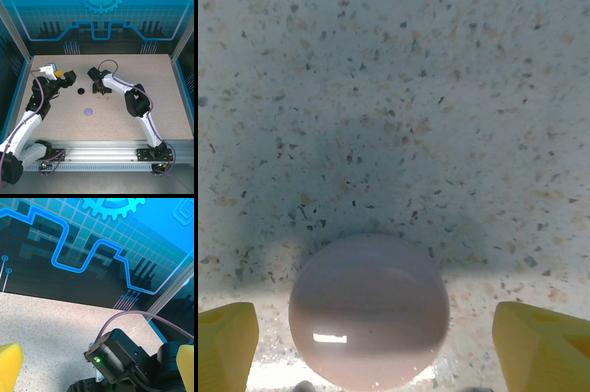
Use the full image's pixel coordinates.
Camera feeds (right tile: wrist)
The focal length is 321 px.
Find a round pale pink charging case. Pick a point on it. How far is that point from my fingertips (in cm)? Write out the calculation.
Where the fingertips would meet: pixel (374, 317), depth ≈ 9.3 cm
Round pale pink charging case: pixel (368, 305), depth ≈ 9.1 cm
Ahead = object depth − fingertip depth = 9.1 − 9.3 = -0.2 cm
Right of the fingertips ≈ -0.2 cm
Down from the fingertips ≈ -0.4 cm
Straight-line distance = √(ahead² + right² + down²) = √((-0.2)² + (-0.2)² + (-0.4)²) = 0.5 cm
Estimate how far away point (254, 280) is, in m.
0.109
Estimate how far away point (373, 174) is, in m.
0.105
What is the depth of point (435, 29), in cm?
10.0
